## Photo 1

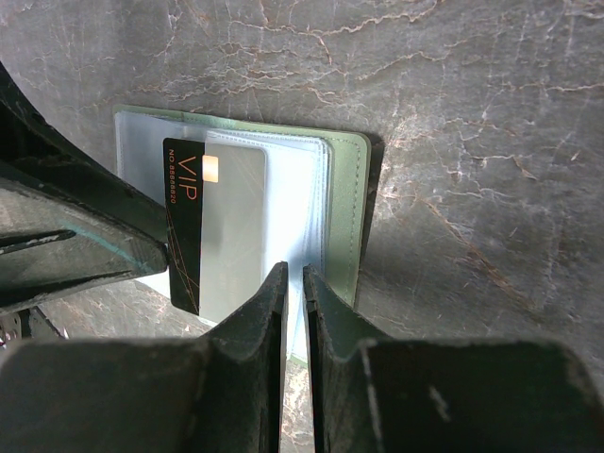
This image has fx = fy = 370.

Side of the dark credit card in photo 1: left.
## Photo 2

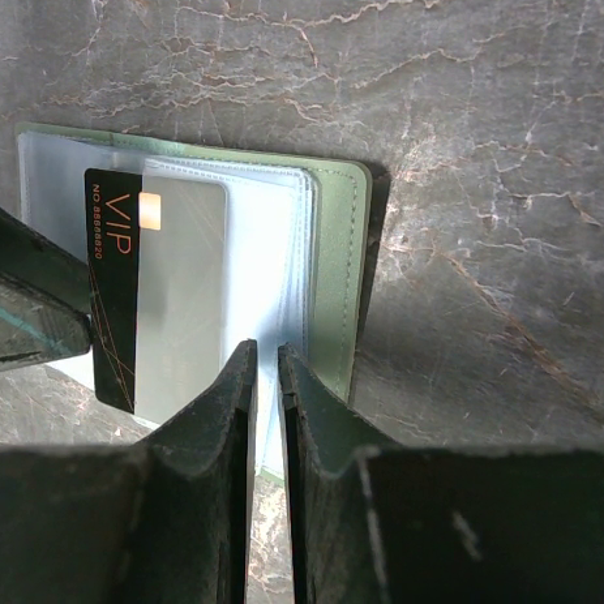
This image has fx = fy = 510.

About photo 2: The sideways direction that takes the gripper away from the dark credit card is right.
